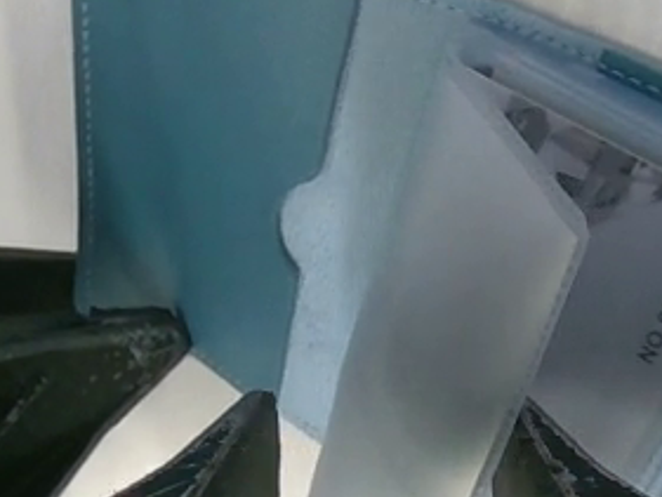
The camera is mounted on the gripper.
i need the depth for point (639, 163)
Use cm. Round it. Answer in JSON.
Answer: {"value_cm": 13}
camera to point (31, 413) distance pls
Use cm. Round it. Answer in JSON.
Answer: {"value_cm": 19}
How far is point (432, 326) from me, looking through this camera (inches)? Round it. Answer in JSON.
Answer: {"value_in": 6}
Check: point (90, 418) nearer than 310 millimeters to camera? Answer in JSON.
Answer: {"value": true}
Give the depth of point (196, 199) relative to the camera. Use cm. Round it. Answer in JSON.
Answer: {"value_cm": 19}
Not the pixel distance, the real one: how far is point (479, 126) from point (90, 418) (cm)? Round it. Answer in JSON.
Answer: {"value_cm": 11}
